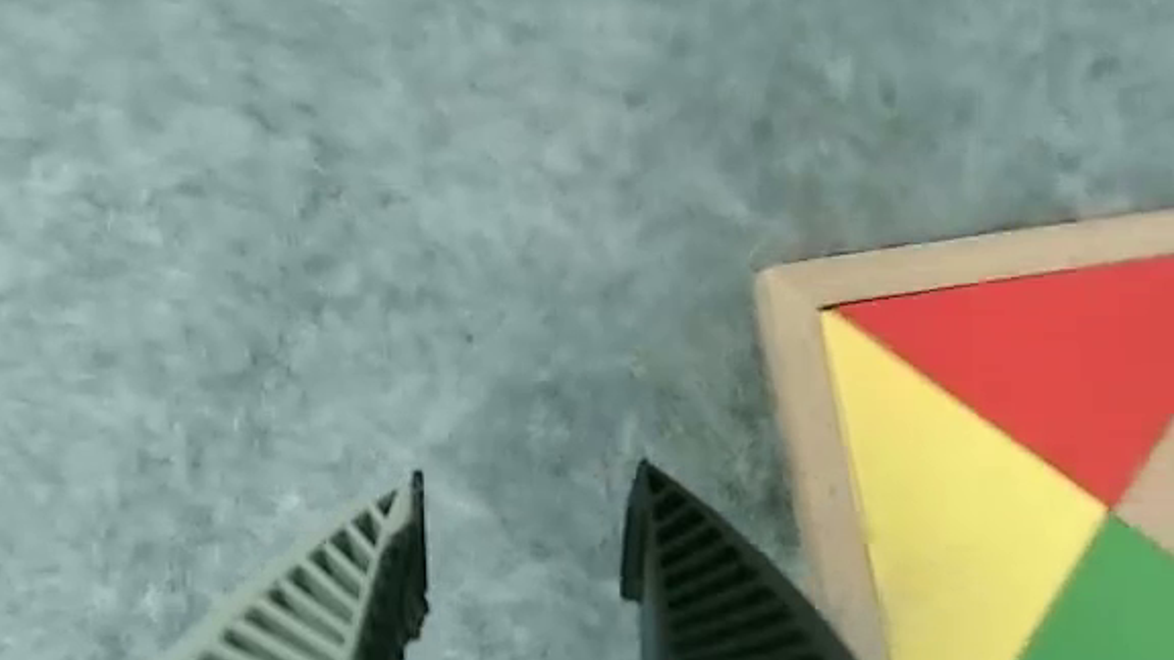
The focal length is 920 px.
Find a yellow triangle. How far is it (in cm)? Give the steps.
Location: (977, 528)
Edges: (868, 545), (1092, 498)
Apparent span = sqrt((1092 - 868)**2 + (545 - 498)**2) = 229 px
Actual span ~ 4.6 cm
Depth = focal length * actual span / apparent span = 920 * 4.6 / 229 = 18.5 cm
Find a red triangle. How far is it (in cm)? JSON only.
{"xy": [1062, 355], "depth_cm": 18.7}
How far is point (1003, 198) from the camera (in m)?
0.20
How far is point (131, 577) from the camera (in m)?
0.18
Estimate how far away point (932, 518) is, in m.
0.18
